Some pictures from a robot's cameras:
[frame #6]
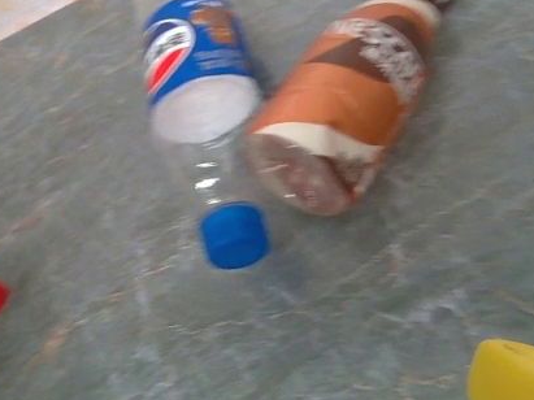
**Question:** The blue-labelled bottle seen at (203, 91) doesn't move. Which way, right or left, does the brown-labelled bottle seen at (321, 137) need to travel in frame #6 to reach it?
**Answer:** left

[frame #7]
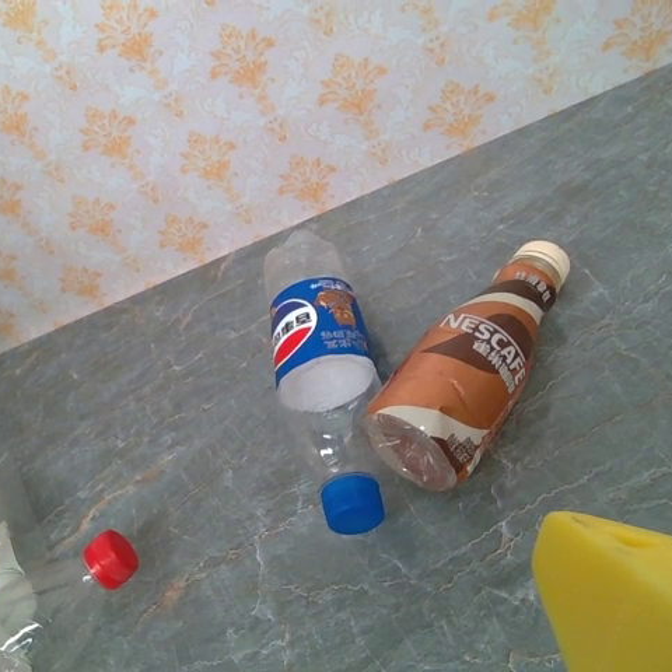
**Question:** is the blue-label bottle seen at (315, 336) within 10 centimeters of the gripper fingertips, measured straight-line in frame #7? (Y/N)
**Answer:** N

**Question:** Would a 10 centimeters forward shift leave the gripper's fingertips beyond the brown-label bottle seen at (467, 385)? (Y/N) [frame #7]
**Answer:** N

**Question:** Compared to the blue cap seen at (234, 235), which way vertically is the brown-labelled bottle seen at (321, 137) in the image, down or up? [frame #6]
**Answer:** up

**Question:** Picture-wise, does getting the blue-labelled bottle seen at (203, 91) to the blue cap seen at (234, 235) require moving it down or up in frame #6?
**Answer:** down

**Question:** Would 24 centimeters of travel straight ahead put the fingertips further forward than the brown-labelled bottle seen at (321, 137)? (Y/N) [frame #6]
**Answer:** Y

